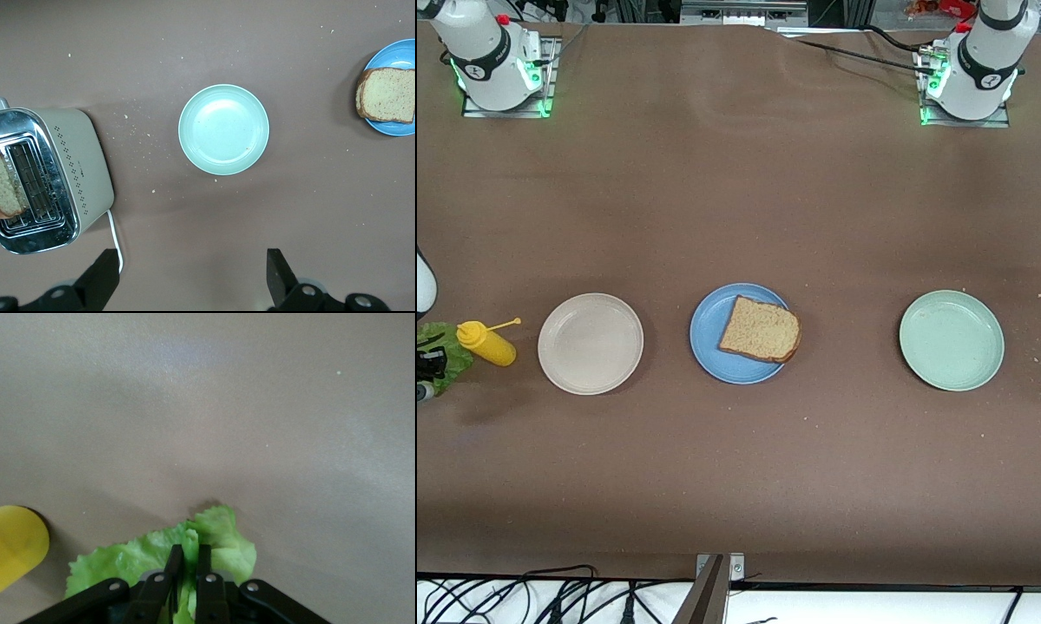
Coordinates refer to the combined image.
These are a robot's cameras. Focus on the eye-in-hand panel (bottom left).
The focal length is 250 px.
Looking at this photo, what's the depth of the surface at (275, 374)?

5.9 inches

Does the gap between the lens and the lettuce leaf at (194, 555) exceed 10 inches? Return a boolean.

false

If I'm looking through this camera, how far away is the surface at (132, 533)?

6.7 inches

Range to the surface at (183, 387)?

6.0 inches

